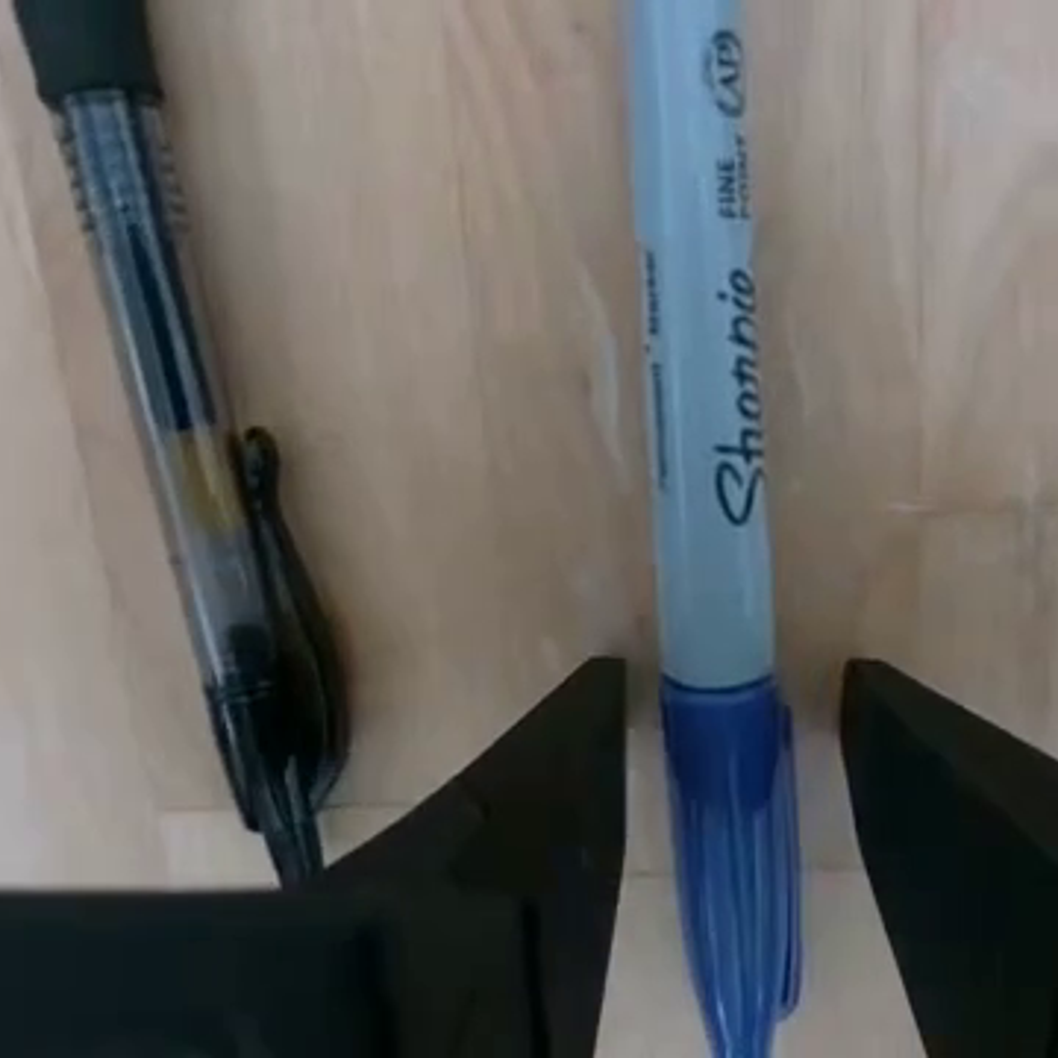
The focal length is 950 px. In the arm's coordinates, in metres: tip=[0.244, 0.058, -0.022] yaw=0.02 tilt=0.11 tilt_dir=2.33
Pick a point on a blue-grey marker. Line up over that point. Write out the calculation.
Blue-grey marker: pixel (709, 386)
Going straight down, the gripper lands at: (731, 695)
Gap right in the picture ≈ -0.003 m
Gap up in the picture ≈ 0.038 m
Picture right, in the arm's axes = (cos(yaw), sin(yaw)) = (cos(0.02), sin(0.02)) = (1.000, 0.020)
Picture up, in the arm's axes = (-sin(yaw), cos(yaw)) = (-0.020, 1.000)
Move = gap right × picture right + gap up × picture up = -0.003 × (1.000, 0.020) + 0.038 × (-0.020, 1.000) = (-0.004, 0.038) m
Goal = tip + move = (0.244, 0.058) + (-0.004, 0.038) = (0.240, 0.096) m
Length of the move = √((-0.004)² + 0.038²) = 0.038 m
Lined up already (within 0.02 m)? 0.038 ≥ 0.02, so no
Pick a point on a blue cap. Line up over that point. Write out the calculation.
Blue cap: pixel (730, 856)
Going straight down, the gripper lands at: (731, 695)
Gap right in the picture ≈ 0.000 m
Gap up in the picture ≈ -0.010 m
Picture right, in the arm's axes = (cos(yaw), sin(yaw)) = (cos(0.02), sin(0.02)) = (1.000, 0.020)
Picture up, in the arm's axes = (-sin(yaw), cos(yaw)) = (-0.020, 1.000)
Move = gap right × picture right + gap up × picture up = 0.000 × (1.000, 0.020) + (-0.010) × (-0.020, 1.000) = (0.000, -0.010) m
Goal = tip + move = (0.244, 0.058) + (0.000, -0.010) = (0.244, 0.048) m
Length of the move = √(0.000² + (-0.010)²) = 0.010 m
Lined up already (within 0.02 m)? 0.010 < 0.02, so yes
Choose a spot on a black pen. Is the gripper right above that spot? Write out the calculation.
Black pen: pixel (180, 386)
Going straight down, the gripper lands at: (731, 695)
Gap right in the picture ≈ -0.053 m
Gap up in the picture ≈ 0.037 m
Picture right, in the arm's axes = (cos(yaw), sin(yaw)) = (cos(0.02), sin(0.02)) = (1.000, 0.020)
Picture up, in the arm's axes = (-sin(yaw), cos(yaw)) = (-0.020, 1.000)
Move = gap right × picture right + gap up × picture up = -0.053 × (1.000, 0.020) + 0.037 × (-0.020, 1.000) = (-0.054, 0.036) m
Goal = tip + move = (0.244, 0.058) + (-0.054, 0.036) = (0.190, 0.094) m
Length of the move = √((-0.054)² + 0.036²) = 0.065 m
Lined up (within 0.02 m)? 0.065 ≥ 0.02, so no
